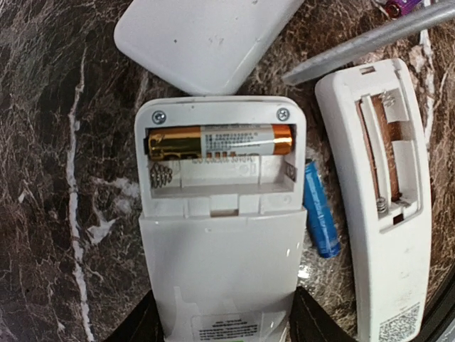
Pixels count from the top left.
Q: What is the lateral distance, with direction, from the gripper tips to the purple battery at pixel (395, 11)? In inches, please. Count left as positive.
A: -3.1
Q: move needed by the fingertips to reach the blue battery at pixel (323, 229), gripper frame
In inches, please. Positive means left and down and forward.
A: -1.4, -1.3, 0.3
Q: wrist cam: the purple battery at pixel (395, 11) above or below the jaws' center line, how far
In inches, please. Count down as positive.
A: -4.9
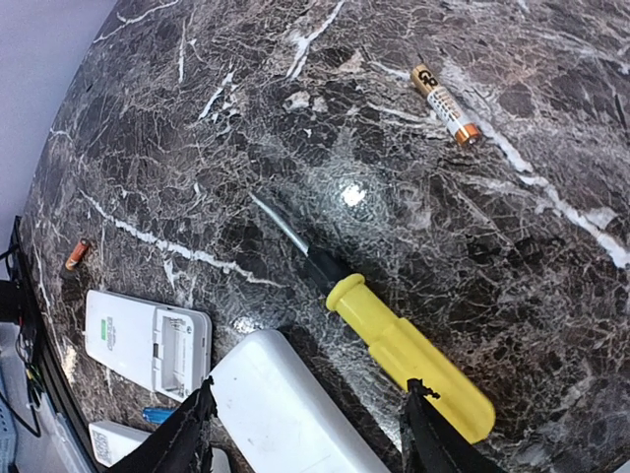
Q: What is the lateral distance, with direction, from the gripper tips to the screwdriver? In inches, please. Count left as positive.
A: -1.4
